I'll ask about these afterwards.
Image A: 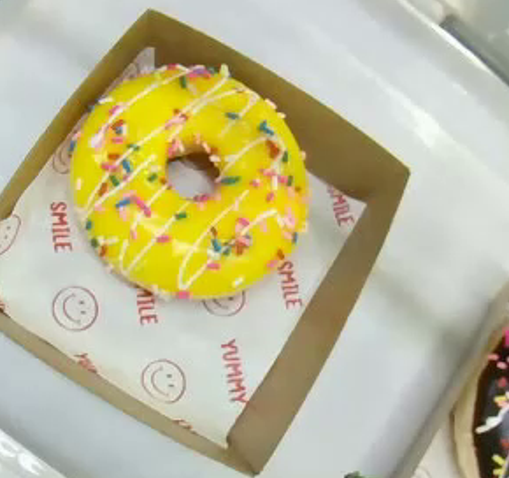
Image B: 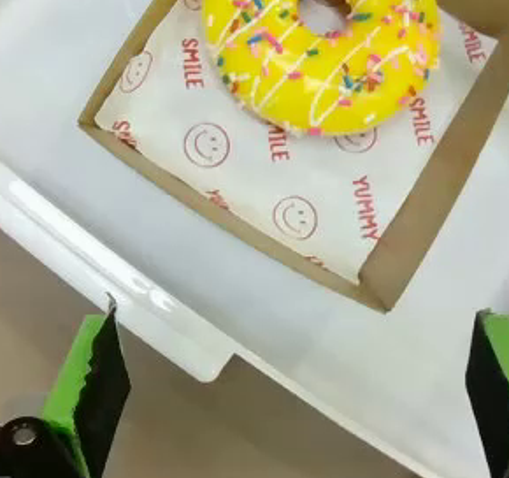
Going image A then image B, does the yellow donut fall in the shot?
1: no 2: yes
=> 1
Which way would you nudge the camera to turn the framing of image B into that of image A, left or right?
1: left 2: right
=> 2
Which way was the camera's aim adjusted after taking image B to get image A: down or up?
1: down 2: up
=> 2
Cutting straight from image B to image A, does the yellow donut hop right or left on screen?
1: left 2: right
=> 1
